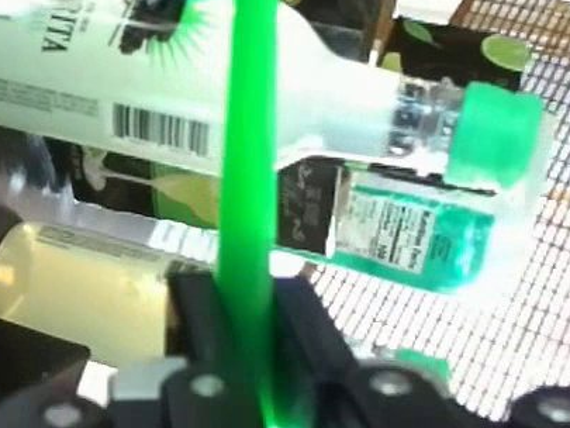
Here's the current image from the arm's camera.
The spot at pixel column 16, row 96 is at a depth of 26 cm.
By my estimate, the green utensil located at column 254, row 59 is 15 cm from the camera.
Along the camera's viewing axis, the spot at pixel column 563, row 294 is 168 cm out.
The spot at pixel column 558, row 95 sits deeper in the scene than the spot at pixel column 301, row 206, by 156 cm.
From where the picture was taken, the spot at pixel column 209, row 383 is about 13 cm away.
